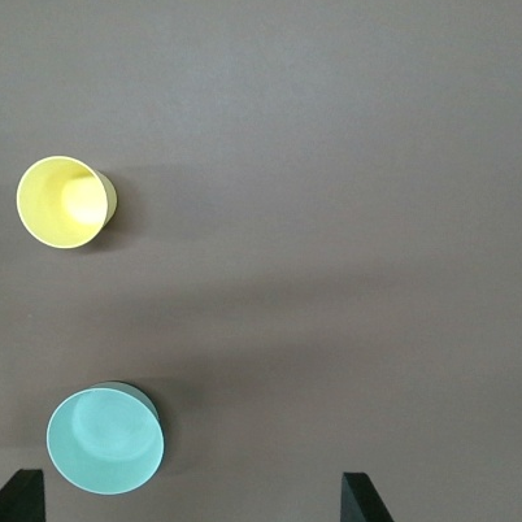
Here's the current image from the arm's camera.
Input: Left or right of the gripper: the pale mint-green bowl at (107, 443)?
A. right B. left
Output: B
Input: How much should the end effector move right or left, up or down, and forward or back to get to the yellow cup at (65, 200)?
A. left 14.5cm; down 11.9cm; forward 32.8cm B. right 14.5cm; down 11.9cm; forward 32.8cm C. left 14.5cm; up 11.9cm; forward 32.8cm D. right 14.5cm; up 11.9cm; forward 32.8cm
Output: C
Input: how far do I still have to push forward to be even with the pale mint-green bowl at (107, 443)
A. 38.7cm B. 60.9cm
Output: A
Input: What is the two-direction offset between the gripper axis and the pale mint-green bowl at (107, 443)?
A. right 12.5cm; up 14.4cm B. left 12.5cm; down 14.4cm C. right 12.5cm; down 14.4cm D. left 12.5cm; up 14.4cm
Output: B
